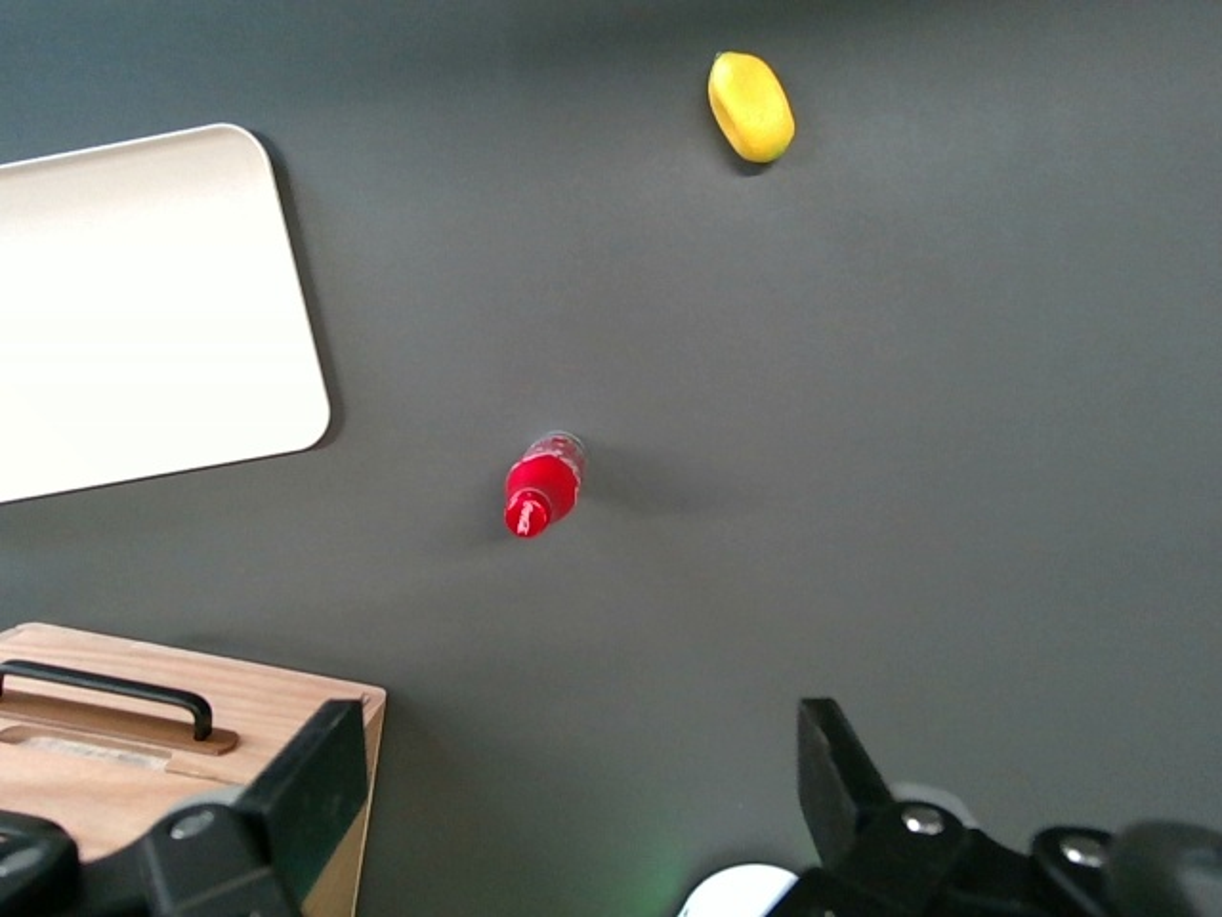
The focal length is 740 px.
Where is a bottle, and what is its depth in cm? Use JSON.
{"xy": [537, 486], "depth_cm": 49.4}
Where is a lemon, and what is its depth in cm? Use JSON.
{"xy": [753, 106], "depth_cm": 53.7}
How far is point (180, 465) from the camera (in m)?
0.63
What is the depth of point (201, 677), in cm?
62.0
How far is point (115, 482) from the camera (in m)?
0.63
